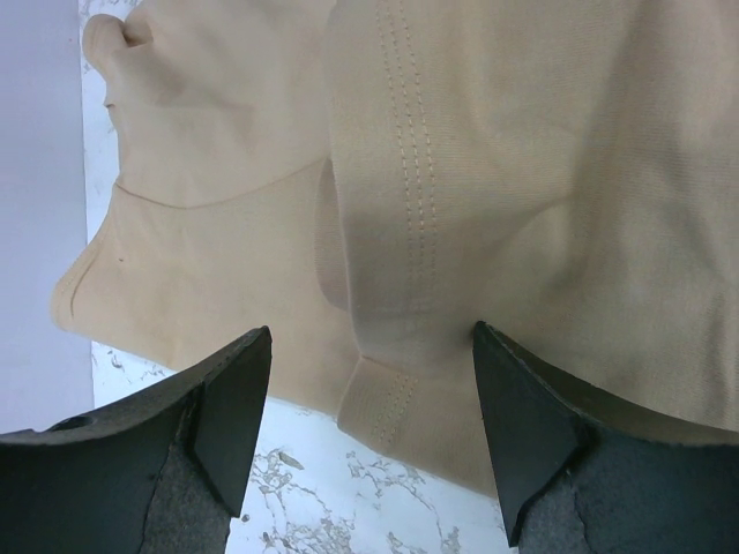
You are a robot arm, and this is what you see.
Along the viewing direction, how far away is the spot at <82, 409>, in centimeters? 39.9
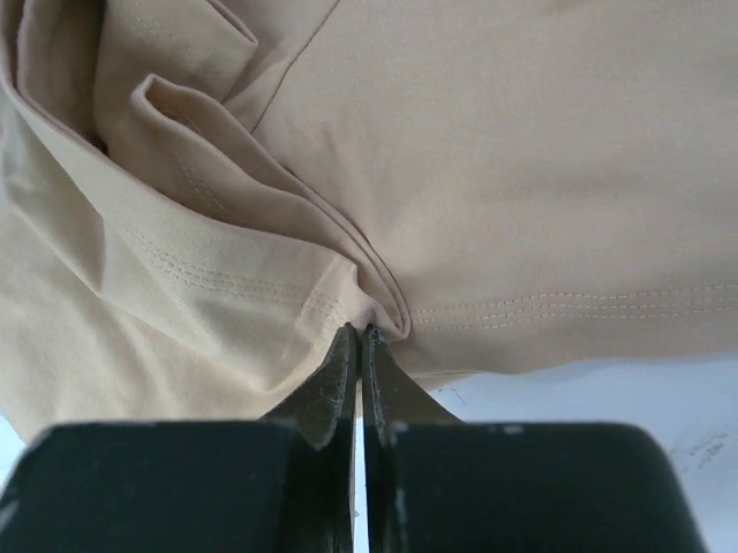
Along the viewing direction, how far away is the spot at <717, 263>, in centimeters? 12.2
